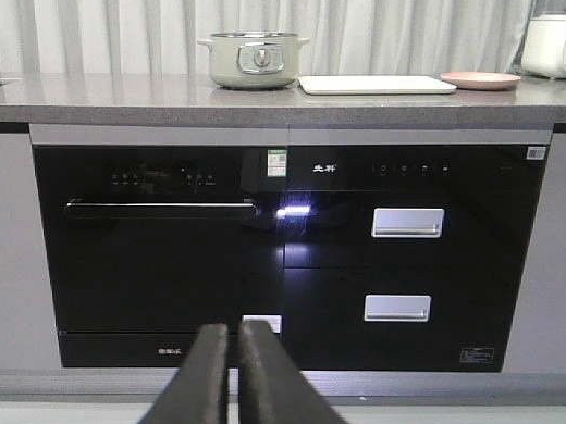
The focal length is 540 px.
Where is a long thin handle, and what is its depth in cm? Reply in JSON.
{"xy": [245, 210], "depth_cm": 124.8}
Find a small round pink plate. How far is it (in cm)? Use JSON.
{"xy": [472, 83], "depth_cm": 136.7}
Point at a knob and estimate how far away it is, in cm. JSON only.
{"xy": [261, 55], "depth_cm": 134.3}
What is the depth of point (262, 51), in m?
1.342
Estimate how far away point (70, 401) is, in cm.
150.2
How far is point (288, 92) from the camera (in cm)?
135.4
